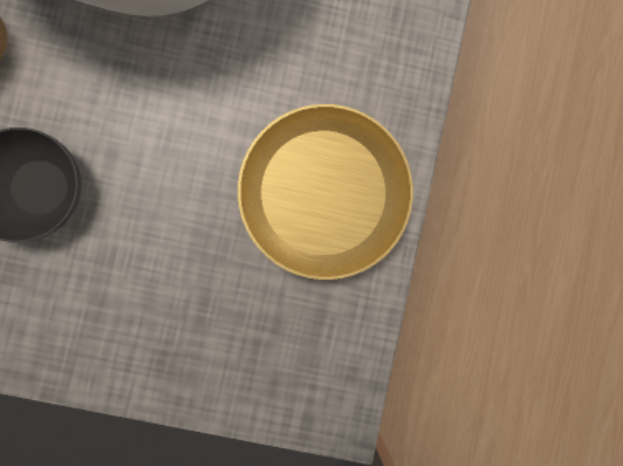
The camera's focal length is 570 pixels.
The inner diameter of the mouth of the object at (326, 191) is 12.9 centimetres.
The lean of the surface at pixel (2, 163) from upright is 41°.
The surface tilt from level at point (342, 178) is 0°.
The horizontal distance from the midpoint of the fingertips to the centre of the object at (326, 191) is 7.9 centimetres.
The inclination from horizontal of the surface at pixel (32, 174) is 0°.
